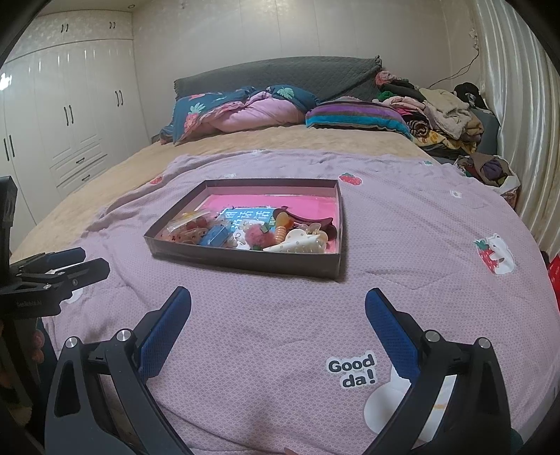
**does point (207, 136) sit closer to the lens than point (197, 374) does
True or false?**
False.

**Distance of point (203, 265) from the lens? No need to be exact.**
It's 30 centimeters away.

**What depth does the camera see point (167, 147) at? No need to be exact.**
Approximately 128 centimeters.

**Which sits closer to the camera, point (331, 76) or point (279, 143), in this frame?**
I'd say point (279, 143).

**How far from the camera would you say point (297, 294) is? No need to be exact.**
That's 24 centimeters.

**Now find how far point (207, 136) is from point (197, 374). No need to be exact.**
Estimated: 145 centimeters.

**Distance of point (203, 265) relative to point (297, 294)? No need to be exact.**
About 14 centimeters, straight-line.

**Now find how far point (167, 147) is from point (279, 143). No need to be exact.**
Looks like 90 centimeters.

